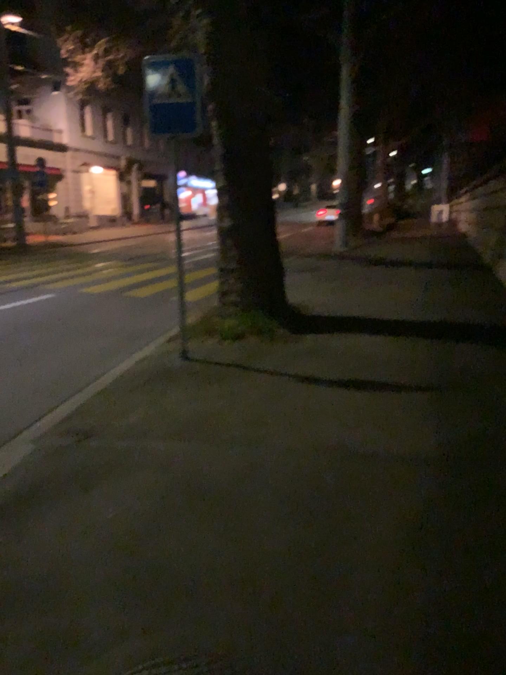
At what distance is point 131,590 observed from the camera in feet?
7.91

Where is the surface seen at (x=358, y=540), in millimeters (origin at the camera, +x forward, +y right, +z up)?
(2699, 507, -1002)

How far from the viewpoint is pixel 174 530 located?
285 centimetres

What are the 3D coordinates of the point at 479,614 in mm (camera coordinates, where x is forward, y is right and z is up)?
(2184, 878, -1095)

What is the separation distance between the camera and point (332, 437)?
3.92m

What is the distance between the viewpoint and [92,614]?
2.28m

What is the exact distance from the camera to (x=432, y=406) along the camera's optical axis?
4.38m

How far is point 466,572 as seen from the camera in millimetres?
2430

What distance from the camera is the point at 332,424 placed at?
13.7 ft

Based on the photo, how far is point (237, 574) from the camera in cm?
249

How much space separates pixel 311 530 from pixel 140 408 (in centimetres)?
226

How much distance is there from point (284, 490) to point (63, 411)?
231 cm

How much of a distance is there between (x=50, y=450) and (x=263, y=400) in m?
1.72

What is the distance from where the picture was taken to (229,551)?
8.73ft

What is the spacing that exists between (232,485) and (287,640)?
125 cm

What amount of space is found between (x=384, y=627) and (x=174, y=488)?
150 cm

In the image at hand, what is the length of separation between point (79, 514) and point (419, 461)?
79.0 inches

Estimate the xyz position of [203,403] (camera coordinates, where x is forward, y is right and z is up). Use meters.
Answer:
(4.73, -0.41, -0.61)
